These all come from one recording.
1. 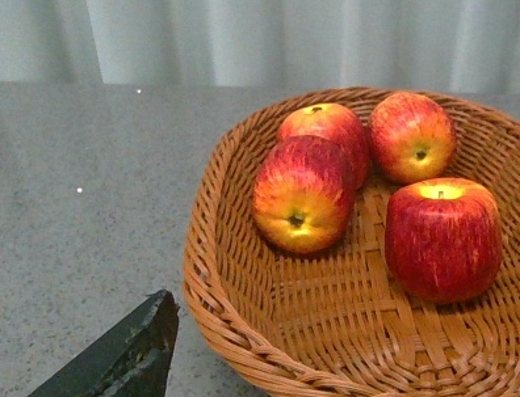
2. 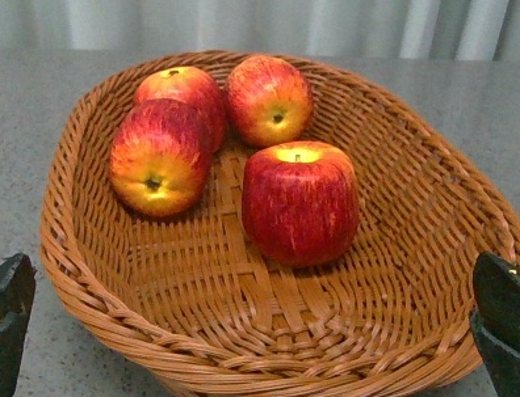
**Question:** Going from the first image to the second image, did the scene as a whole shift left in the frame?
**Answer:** yes

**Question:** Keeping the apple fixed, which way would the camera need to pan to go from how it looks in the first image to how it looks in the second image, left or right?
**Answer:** right

